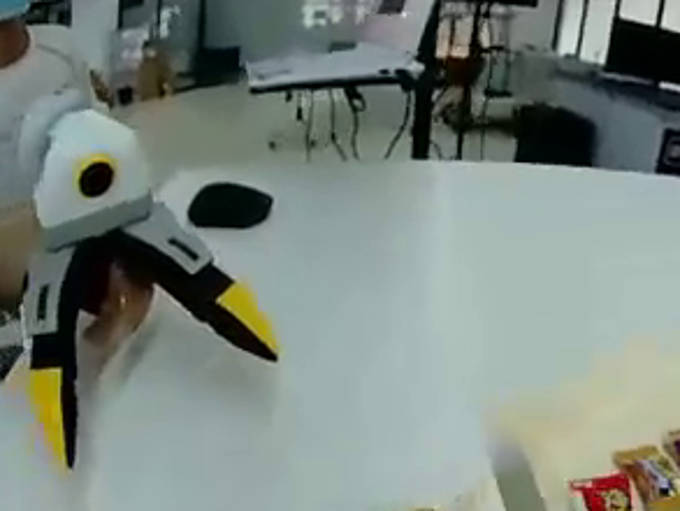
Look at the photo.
Tell me how far it is between the spot at 590,382 and the spot at 395,80. Give it in m. Roughly is fine. Answer: 0.58 metres.
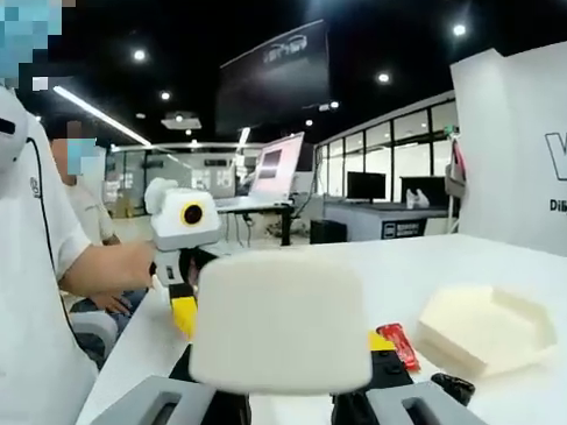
Tell me how far it is between the spot at 429,213 and the spot at 436,100. Give it in m. Roughly is fine. Answer: 2.45 metres.
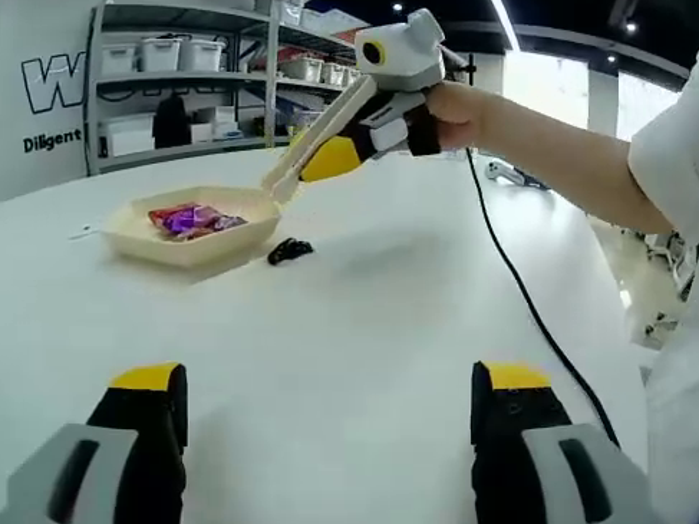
Tell me how far it is between the spot at 241,131 and the spot at 475,13. Give it in m. Roughly is fine. Answer: 4.02 metres.
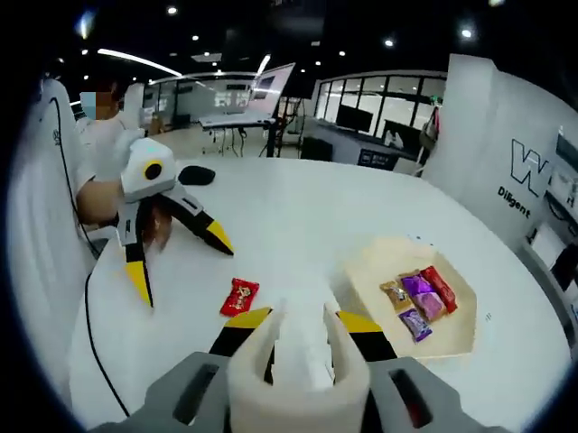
Tell me how far it is between the spot at 345,225 and the spot at 452,272. Give it in m. Roughly is fine. Answer: 0.21 metres.
